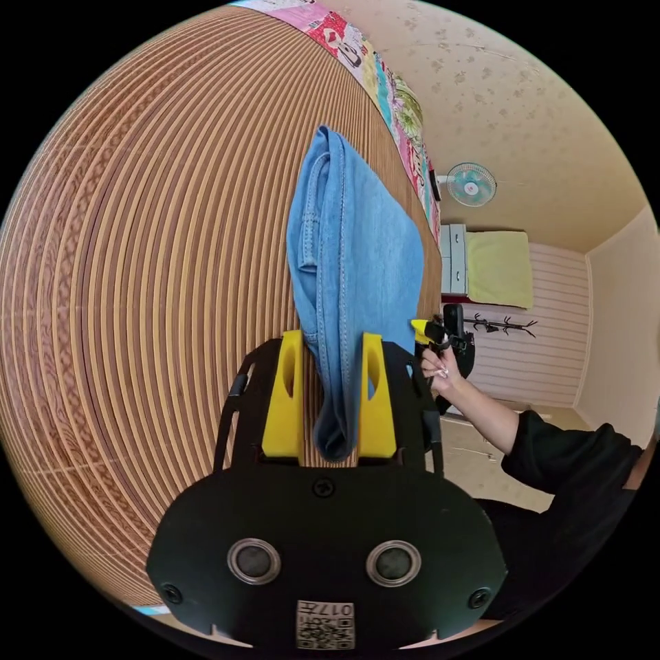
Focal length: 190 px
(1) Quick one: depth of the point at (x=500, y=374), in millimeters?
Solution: 2271 millimeters
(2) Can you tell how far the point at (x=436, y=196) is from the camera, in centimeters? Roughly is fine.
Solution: 114 centimeters
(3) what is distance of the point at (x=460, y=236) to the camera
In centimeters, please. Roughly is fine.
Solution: 205 centimeters
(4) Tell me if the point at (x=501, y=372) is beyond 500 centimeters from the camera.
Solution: No
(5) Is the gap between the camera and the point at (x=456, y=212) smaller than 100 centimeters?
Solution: No
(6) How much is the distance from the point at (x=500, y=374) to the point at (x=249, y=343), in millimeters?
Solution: 3449 millimeters
